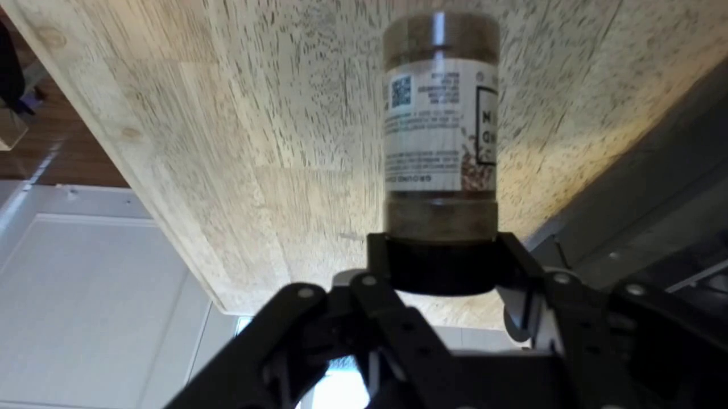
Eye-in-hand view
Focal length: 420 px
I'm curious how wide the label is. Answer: 41 mm.
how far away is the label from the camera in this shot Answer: 144 mm.
